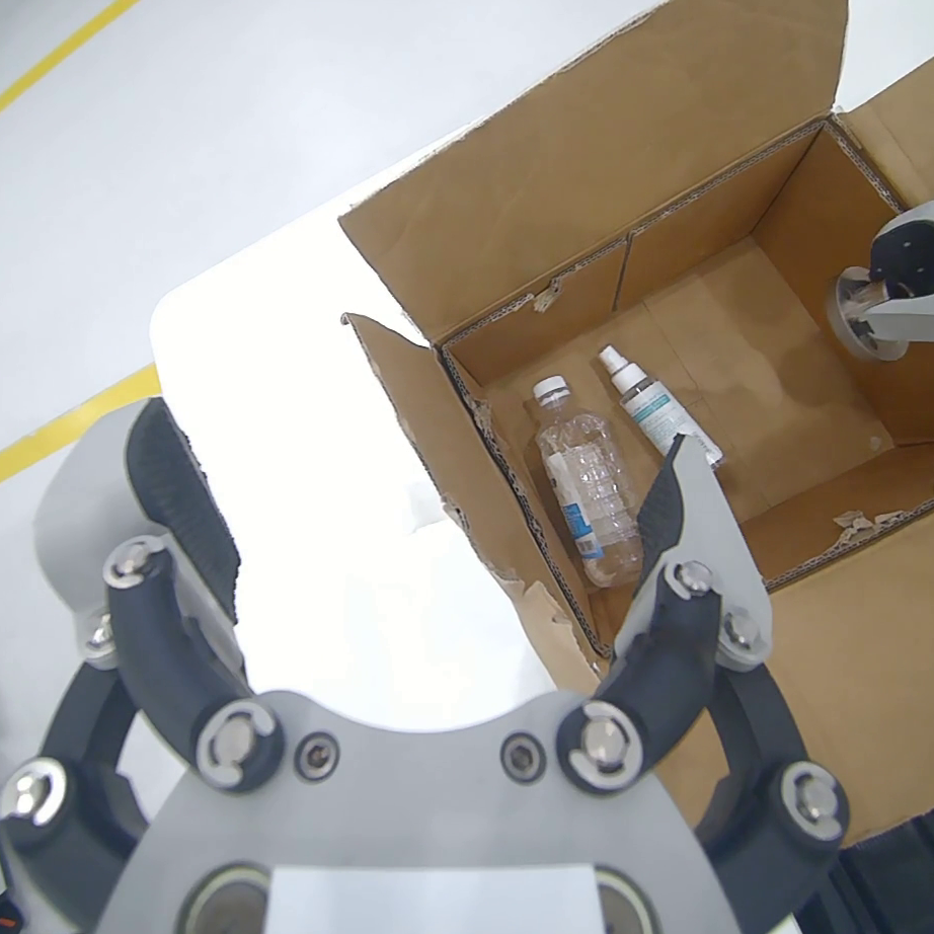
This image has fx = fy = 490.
Measured along its longest side, the bottle at <579, 454> is about 7.3 in.
The bottle at <579, 454> measures 2.5 in across.
